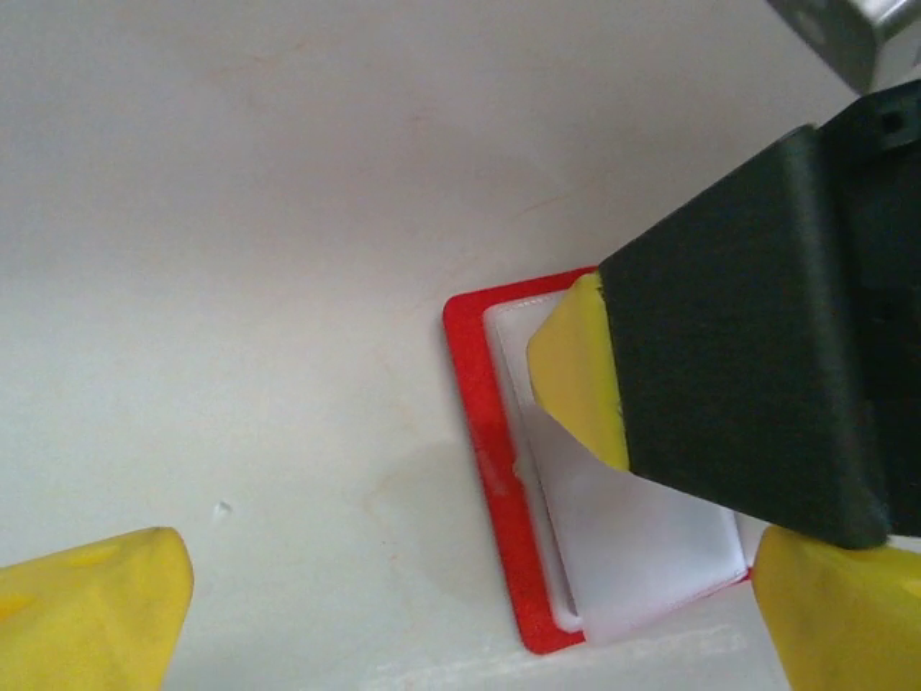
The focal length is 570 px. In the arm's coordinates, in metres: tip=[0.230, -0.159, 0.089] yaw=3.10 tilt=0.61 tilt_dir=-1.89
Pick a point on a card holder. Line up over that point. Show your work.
Card holder: pixel (490, 432)
Spot straight below the gripper: (424, 499)
Gap right in the image ≈ 0.019 m
Gap up in the image ≈ 0.019 m
Image right, in the arm's axes = (cos(yaw), sin(yaw)) = (cos(3.10), sin(3.10)) = (-0.999, 0.042)
Image up, in the arm's axes = (-sin(yaw), cos(yaw)) = (-0.042, -0.999)
Move = gap right · image right + gap up · image up = 0.019 · (-0.999, 0.042) + 0.019 · (-0.042, -0.999) = (-0.020, -0.018) m
New position = tip + move = (0.230, -0.159) + (-0.020, -0.018) = (0.210, -0.177) m
Length of the move = √((-0.020)² + (-0.018)²) = 0.027 m
Lined up before moving (within 0.02 m)? 0.027 ≥ 0.02, so no
